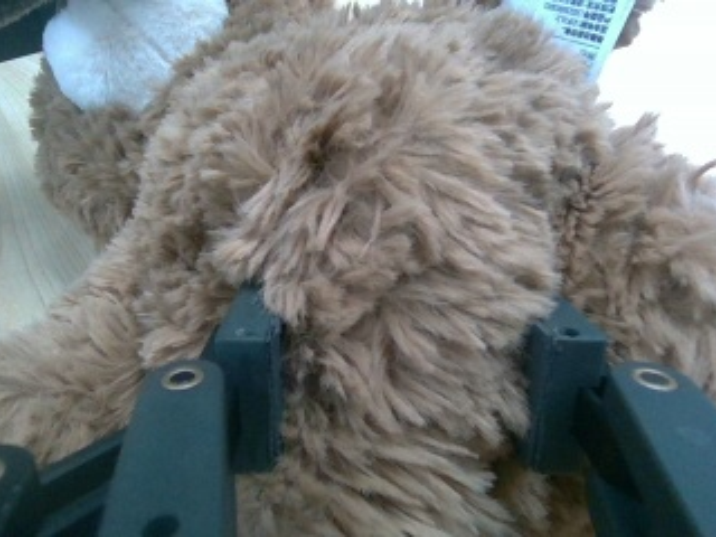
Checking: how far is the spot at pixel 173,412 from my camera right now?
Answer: 6.0 centimeters.
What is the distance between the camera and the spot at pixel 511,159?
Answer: 8.1 centimeters.
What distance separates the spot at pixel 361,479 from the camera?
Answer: 7.4 centimeters.
